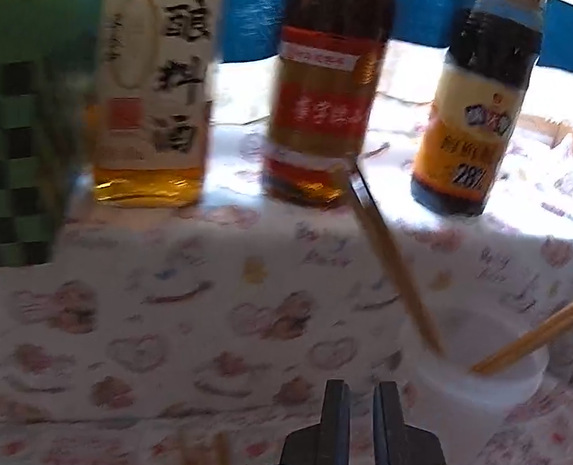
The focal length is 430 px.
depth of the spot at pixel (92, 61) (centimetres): 20.6
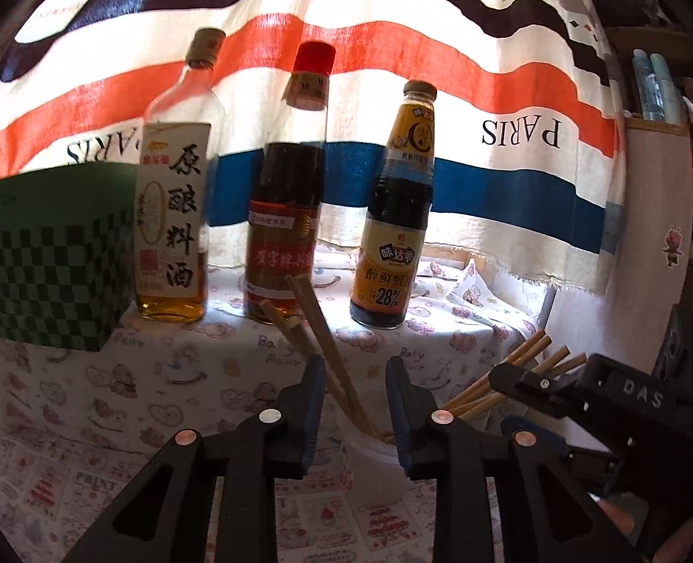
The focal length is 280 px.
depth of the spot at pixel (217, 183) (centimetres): 21.6
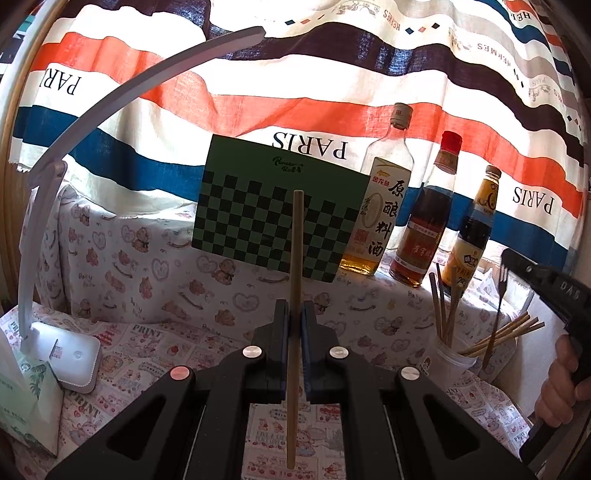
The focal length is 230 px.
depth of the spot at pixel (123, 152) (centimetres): 24.7
